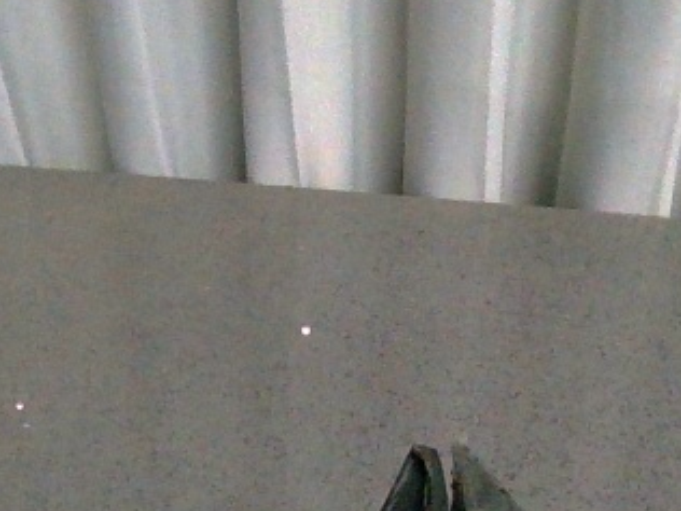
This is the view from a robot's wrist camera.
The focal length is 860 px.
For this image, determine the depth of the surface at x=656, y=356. Somewhere near 0.527 meters.
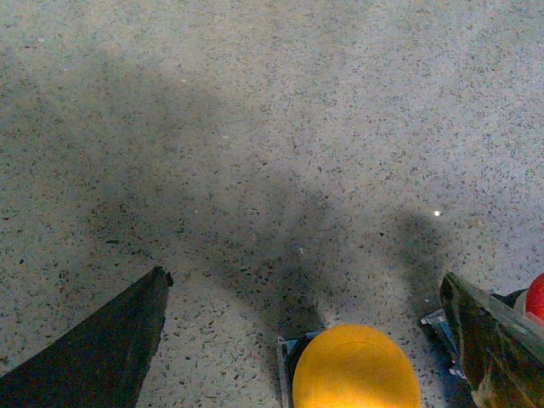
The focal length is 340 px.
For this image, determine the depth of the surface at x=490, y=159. Somewhere near 0.236 meters.
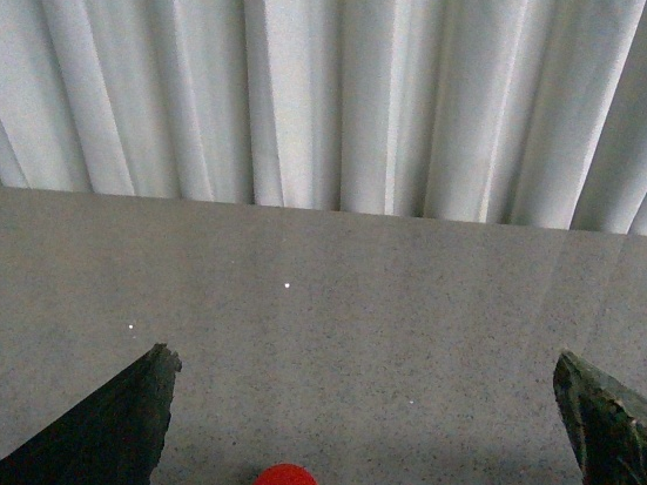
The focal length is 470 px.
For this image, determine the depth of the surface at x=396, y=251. Somewhere near 0.629 meters.
